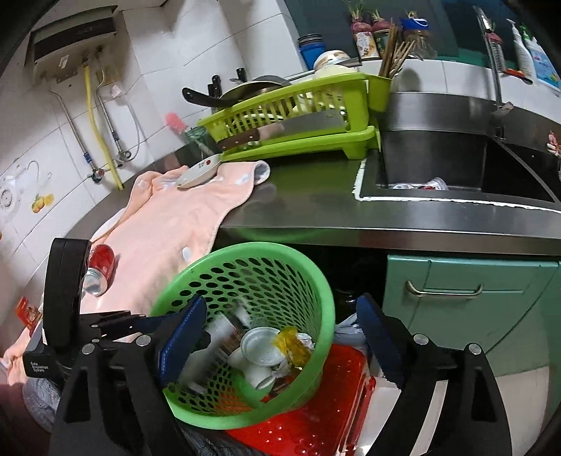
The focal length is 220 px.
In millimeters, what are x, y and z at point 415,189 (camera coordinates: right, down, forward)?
(199, -72, 265)

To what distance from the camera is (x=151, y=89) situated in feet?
1.807

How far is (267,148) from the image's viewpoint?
1.467 ft

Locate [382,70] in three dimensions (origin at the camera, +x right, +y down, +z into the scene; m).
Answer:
(0.242, -0.398, 0.350)

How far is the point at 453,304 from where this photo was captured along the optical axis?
0.253 meters

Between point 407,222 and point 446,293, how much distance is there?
5.16 inches

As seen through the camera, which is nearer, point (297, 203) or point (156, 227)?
point (297, 203)

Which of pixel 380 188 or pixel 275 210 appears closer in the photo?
pixel 380 188

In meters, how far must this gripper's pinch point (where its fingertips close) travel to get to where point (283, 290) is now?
0.235

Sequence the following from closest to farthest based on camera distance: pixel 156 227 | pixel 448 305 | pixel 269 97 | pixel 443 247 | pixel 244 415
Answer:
pixel 244 415, pixel 443 247, pixel 448 305, pixel 269 97, pixel 156 227

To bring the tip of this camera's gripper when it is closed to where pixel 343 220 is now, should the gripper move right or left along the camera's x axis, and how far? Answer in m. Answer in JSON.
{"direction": "right", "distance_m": 0.082}

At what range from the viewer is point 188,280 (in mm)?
335

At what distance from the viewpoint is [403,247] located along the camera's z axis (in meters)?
0.235

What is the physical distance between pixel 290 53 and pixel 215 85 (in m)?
0.326

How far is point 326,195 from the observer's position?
329mm

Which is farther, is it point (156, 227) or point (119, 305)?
point (156, 227)

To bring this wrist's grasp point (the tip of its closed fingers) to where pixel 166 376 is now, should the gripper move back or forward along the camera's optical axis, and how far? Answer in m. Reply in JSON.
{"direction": "back", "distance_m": 0.069}

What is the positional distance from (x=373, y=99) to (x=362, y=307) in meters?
0.518

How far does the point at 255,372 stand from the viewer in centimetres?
35.4

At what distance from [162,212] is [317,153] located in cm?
42.5

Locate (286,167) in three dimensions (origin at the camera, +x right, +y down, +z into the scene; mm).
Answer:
(17, -163, 477)

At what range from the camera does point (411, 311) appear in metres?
0.304

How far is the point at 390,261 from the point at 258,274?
0.211m

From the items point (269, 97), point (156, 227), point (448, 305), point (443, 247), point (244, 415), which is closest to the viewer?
point (244, 415)

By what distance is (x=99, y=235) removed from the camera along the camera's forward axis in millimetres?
535

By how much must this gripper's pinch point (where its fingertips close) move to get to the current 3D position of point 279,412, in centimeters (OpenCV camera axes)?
(-0.1, 11.3, 1.2)

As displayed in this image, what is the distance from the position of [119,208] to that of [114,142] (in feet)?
0.861
